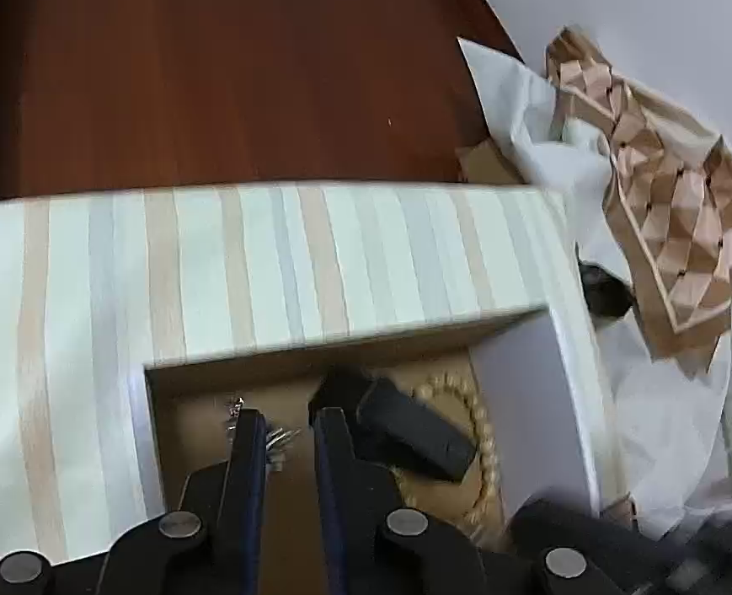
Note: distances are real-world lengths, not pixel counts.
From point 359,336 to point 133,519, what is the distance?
128mm

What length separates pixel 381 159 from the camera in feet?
2.880

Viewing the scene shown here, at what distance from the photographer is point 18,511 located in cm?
17.2

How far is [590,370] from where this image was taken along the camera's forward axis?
0.320 meters

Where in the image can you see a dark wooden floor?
(195, 12)

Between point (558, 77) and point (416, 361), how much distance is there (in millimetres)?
703

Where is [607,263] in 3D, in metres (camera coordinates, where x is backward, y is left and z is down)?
(-0.706, -0.360, -0.048)

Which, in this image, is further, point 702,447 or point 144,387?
point 702,447

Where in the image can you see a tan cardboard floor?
[211,450]

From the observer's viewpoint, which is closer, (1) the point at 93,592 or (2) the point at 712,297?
(1) the point at 93,592

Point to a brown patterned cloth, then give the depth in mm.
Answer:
(668, 189), 670 mm

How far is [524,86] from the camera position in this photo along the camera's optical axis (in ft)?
2.462

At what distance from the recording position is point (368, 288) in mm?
274

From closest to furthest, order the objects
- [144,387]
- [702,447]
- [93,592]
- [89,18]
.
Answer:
[93,592]
[144,387]
[702,447]
[89,18]

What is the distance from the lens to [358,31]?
974 millimetres

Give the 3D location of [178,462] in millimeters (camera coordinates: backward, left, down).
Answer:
(-209, 81, 74)

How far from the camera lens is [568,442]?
0.218 meters

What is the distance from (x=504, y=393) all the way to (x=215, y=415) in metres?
0.144

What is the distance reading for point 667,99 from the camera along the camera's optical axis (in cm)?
69.8

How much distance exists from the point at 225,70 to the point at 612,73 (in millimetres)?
666
